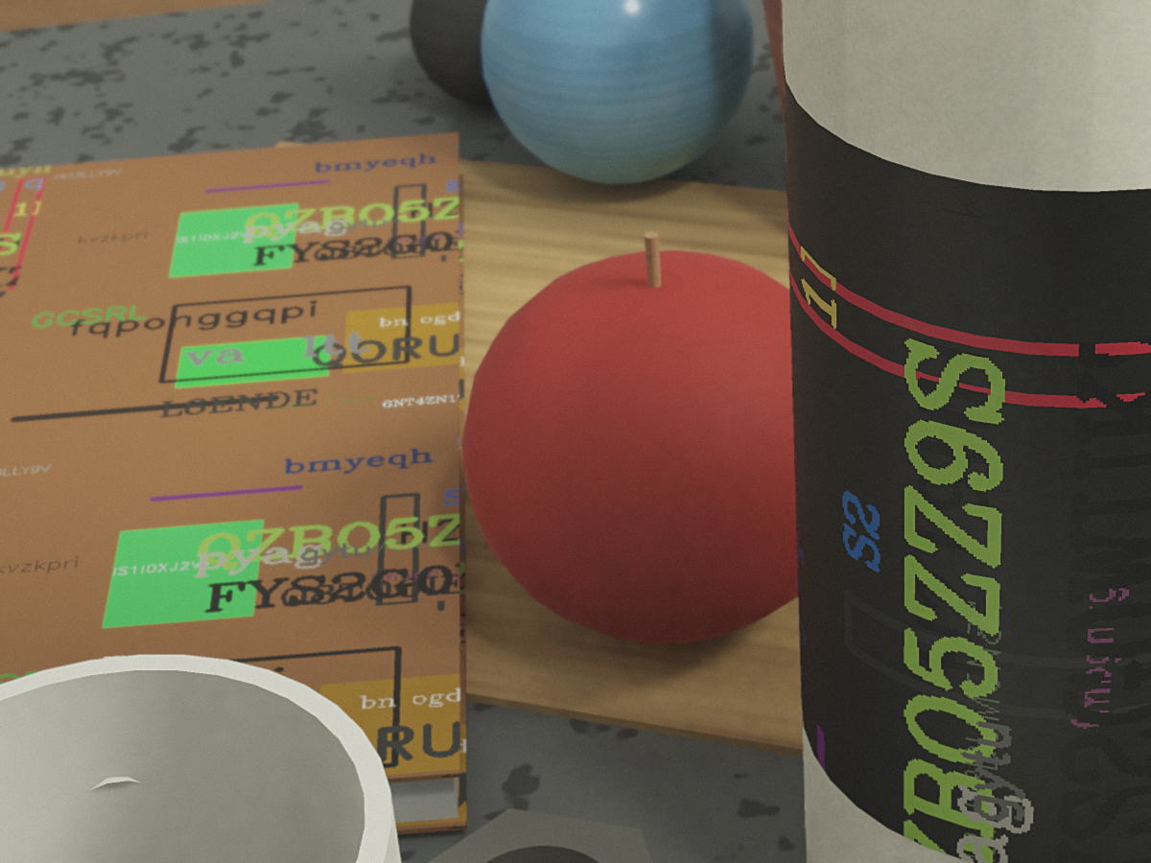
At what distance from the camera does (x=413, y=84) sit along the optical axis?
69.2cm

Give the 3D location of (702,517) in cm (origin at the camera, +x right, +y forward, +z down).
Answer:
(2.2, 43.6, 1.5)

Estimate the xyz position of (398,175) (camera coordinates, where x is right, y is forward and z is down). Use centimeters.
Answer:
(-4.3, 61.6, -6.2)

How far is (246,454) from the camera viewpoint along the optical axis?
518mm

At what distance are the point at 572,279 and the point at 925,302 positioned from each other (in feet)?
0.49

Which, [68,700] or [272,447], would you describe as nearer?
[68,700]

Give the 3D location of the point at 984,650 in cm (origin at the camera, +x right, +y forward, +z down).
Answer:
(5.5, 34.3, 3.0)

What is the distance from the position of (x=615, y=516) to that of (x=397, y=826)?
6.5 centimetres

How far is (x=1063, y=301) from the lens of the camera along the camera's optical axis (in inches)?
12.21

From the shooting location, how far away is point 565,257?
0.60 meters

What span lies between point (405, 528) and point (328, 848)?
0.18m

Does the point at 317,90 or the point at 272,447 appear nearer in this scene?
the point at 272,447

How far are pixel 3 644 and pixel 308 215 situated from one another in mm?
166

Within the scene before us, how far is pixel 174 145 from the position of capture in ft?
2.20

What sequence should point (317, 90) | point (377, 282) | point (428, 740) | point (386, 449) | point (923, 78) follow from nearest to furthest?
1. point (923, 78)
2. point (428, 740)
3. point (386, 449)
4. point (377, 282)
5. point (317, 90)

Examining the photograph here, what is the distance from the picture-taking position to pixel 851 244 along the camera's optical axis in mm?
324

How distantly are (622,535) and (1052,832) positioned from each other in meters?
0.11

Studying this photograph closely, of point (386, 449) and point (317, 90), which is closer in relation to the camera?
point (386, 449)

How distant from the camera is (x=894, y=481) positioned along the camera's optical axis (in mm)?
337

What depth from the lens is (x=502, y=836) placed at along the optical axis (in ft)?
1.34

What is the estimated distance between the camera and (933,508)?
33.5 cm

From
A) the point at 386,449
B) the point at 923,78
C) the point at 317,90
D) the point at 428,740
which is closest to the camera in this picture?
the point at 923,78

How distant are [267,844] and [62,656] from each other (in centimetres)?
15.3
